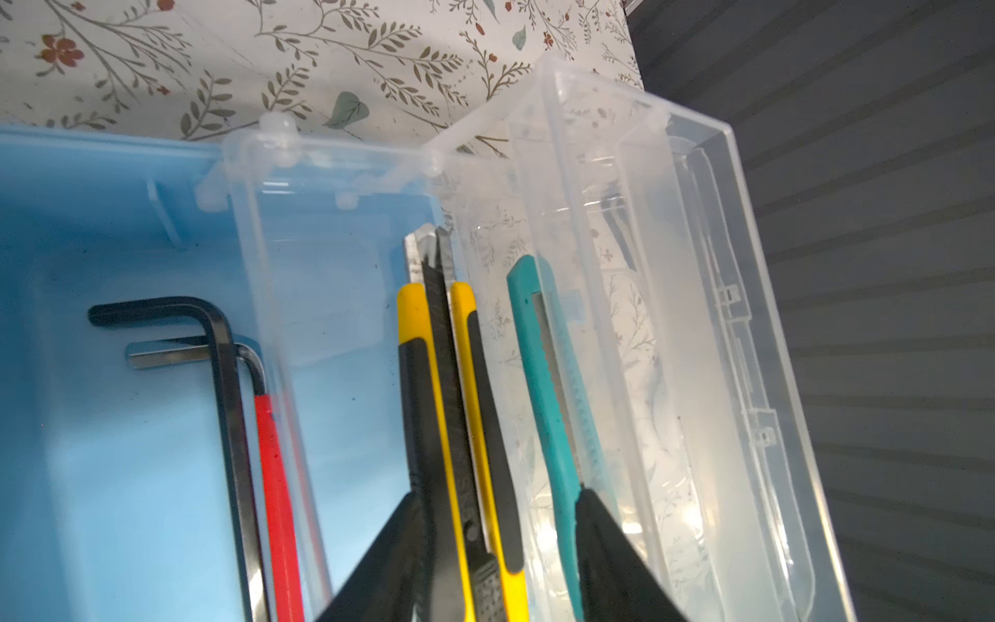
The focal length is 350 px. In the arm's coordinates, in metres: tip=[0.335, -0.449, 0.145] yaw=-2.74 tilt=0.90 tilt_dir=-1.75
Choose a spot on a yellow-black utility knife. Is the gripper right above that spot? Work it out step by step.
Yellow-black utility knife: pixel (430, 377)
Where the gripper would land: (453, 496)
Offset right in the picture ≈ -0.009 m
Offset up in the picture ≈ 0.034 m
Picture right, in the arm's axes = (cos(yaw), sin(yaw)) = (cos(-2.74), sin(-2.74)) = (-0.920, -0.391)
Picture up, in the arm's axes = (-sin(yaw), cos(yaw)) = (0.391, -0.920)
Move = offset right * picture right + offset up * picture up = -0.009 * (-0.920, -0.391) + 0.034 * (0.391, -0.920) = (0.022, -0.028) m
Goal = tip + move = (0.335, -0.449) + (0.022, -0.028) = (0.357, -0.477) m
Distance to move = sqrt(0.022^2 + (-0.028)^2) = 0.036 m
Lined up (within 0.02 m)? 0.036 >= 0.02, so no
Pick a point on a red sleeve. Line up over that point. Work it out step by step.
Red sleeve: pixel (275, 485)
Where the gripper would land: (453, 496)
Offset right in the picture ≈ -0.043 m
Offset up in the picture ≈ -0.007 m (measured parallel to the ground, though from here the point appears above the landing spot)
Picture right, in the arm's axes = (cos(yaw), sin(yaw)) = (cos(-2.74), sin(-2.74)) = (-0.920, -0.391)
Picture up, in the arm's axes = (-sin(yaw), cos(yaw)) = (0.391, -0.920)
Move = offset right * picture right + offset up * picture up = -0.043 * (-0.920, -0.391) + (-0.007) * (0.391, -0.920) = (0.037, 0.023) m
Goal = tip + move = (0.335, -0.449) + (0.037, 0.023) = (0.372, -0.426) m
Distance to move = sqrt(0.037^2 + 0.023^2) = 0.044 m
Already lined up (within 0.02 m)? 0.044 >= 0.02, so no
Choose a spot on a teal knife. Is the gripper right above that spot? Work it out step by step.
Teal knife: pixel (543, 377)
Where the gripper would land: (453, 496)
Offset right in the picture ≈ 0.045 m
Offset up in the picture ≈ 0.036 m
Picture right, in the arm's axes = (cos(yaw), sin(yaw)) = (cos(-2.74), sin(-2.74)) = (-0.920, -0.391)
Picture up, in the arm's axes = (-sin(yaw), cos(yaw)) = (0.391, -0.920)
Move = offset right * picture right + offset up * picture up = 0.045 * (-0.920, -0.391) + 0.036 * (0.391, -0.920) = (-0.027, -0.051) m
Goal = tip + move = (0.335, -0.449) + (-0.027, -0.051) = (0.308, -0.500) m
Distance to move = sqrt((-0.027)^2 + (-0.051)^2) = 0.058 m
Lined up (within 0.02 m)? 0.058 >= 0.02, so no
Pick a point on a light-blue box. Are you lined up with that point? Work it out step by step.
Light-blue box: pixel (108, 215)
Where the gripper would land: (453, 496)
Offset right in the picture ≈ -0.109 m
Offset up in the picture ≈ 0.091 m
Picture right, in the arm's axes = (cos(yaw), sin(yaw)) = (cos(-2.74), sin(-2.74)) = (-0.920, -0.391)
Picture up, in the arm's axes = (-sin(yaw), cos(yaw)) = (0.391, -0.920)
Move = offset right * picture right + offset up * picture up = -0.109 * (-0.920, -0.391) + 0.091 * (0.391, -0.920) = (0.136, -0.041) m
Goal = tip + move = (0.335, -0.449) + (0.136, -0.041) = (0.471, -0.490) m
Distance to move = sqrt(0.136^2 + (-0.041)^2) = 0.142 m
Lined up (within 0.02 m)? 0.142 >= 0.02, so no
